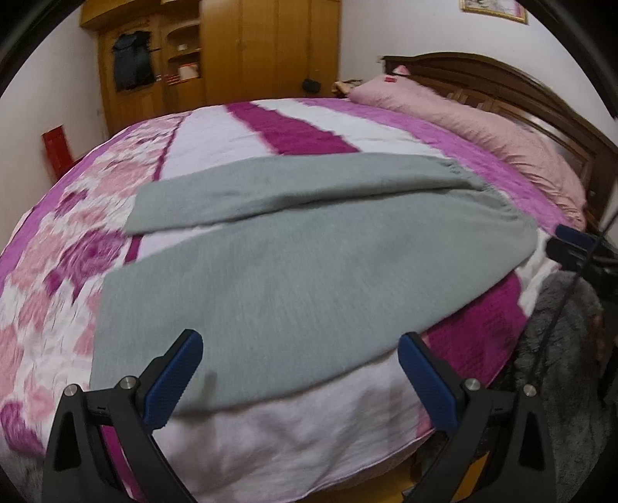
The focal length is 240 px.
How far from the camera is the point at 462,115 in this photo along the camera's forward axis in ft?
2.42

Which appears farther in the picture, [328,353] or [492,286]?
[492,286]

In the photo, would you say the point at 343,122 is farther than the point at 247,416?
Yes

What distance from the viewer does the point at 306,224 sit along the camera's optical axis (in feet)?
0.74

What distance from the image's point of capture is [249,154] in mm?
386

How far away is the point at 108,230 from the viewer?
22.2cm

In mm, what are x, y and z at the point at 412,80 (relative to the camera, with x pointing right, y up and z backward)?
(881, 1419, -1263)

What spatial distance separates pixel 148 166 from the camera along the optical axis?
36.3 cm

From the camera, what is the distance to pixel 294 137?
48.3 cm

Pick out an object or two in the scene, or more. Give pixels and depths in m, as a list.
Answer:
- bed [309, 437]: 0.108 m

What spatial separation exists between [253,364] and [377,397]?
77mm

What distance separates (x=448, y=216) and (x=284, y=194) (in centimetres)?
20.7

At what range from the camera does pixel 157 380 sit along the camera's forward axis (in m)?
0.07

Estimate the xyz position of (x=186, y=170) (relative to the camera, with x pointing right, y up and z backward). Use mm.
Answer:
(-185, 155, -337)

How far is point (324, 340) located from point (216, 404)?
0.08 metres

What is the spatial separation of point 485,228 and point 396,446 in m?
0.28

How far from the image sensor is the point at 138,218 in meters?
0.24

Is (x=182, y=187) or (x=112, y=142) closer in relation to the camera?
(x=182, y=187)
